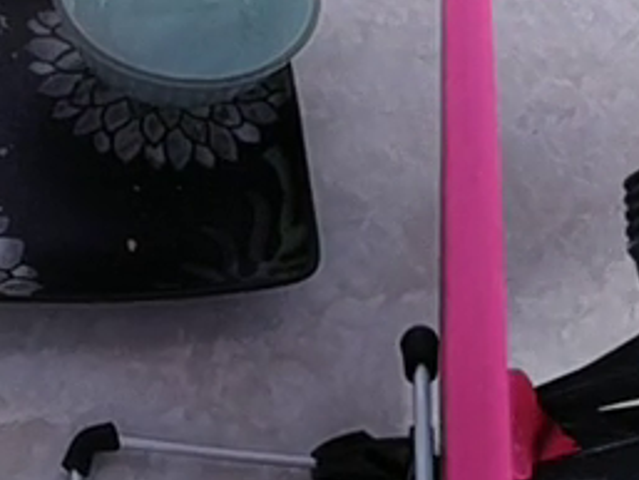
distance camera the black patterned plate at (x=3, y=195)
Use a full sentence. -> In this image, the depth of the black patterned plate at (x=3, y=195) is roughly 0.367 meters.
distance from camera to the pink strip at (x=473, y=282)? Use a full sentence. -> From where the picture was taken, the pink strip at (x=473, y=282) is about 0.089 meters away.
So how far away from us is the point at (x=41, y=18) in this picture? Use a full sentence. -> From the lens, the point at (x=41, y=18) is about 0.418 meters away.
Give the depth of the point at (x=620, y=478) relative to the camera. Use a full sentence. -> The distance between the camera and the point at (x=620, y=478) comes out to 0.228 meters.
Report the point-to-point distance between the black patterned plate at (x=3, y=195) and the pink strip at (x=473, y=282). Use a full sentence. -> The distance of the black patterned plate at (x=3, y=195) from the pink strip at (x=473, y=282) is about 0.318 meters.
